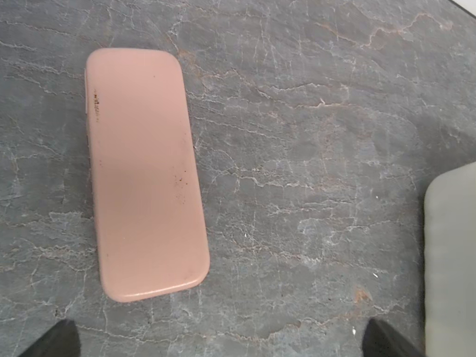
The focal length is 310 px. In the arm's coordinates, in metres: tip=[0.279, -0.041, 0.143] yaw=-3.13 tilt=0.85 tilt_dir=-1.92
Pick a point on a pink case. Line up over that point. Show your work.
Pink case: pixel (147, 193)
Spot straight below the gripper: (156, 296)
Error right in the picture ≈ -0.010 m
Error up in the picture ≈ 0.059 m
Picture right, in the arm's axes = (cos(yaw), sin(yaw)) = (cos(-3.13), sin(-3.13)) = (-1.000, -0.012)
Picture up, in the arm's axes = (-sin(yaw), cos(yaw)) = (0.012, -1.000)
Move = error right × picture right + error up × picture up = -0.010 × (-1.000, -0.012) + 0.059 × (0.012, -1.000) = (0.011, -0.059) m
Goal = tip + move = (0.279, -0.041) + (0.011, -0.059) = (0.290, -0.100) m
Length of the move = √(0.011² + (-0.059)²) = 0.060 m
Lined up to begin with (within 0.02 m)? 0.060 ≥ 0.02, so no
